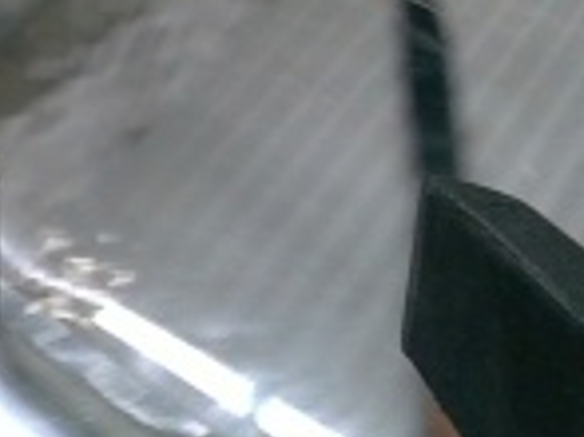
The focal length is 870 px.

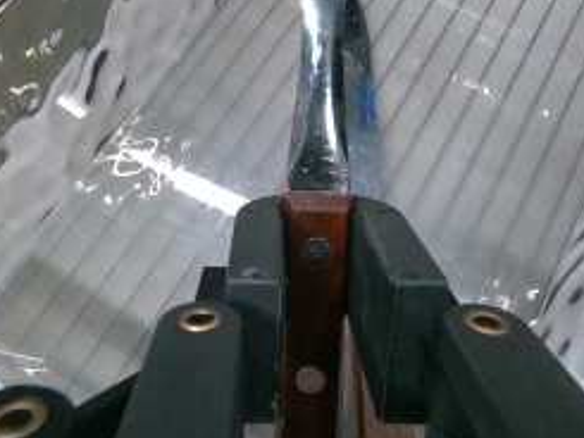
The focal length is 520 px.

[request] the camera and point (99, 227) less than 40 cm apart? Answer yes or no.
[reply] yes
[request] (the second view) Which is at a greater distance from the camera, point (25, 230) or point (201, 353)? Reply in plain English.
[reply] I'd go with point (25, 230).
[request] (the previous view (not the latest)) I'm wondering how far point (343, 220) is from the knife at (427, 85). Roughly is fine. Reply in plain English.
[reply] Somewhere around 6 cm.
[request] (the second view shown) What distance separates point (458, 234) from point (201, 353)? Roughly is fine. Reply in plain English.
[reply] The distance is about 13 cm.
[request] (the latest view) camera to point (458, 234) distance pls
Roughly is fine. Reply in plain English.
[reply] 17 cm.
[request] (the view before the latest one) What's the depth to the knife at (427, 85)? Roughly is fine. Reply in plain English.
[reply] Close to 27 cm.
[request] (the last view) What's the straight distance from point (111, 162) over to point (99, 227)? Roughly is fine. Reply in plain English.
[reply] About 2 cm, straight-line.
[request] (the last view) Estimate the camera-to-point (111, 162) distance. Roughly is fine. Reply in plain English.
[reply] Roughly 17 cm from the viewpoint.
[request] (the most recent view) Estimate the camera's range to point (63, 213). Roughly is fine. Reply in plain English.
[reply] Somewhere near 17 cm.
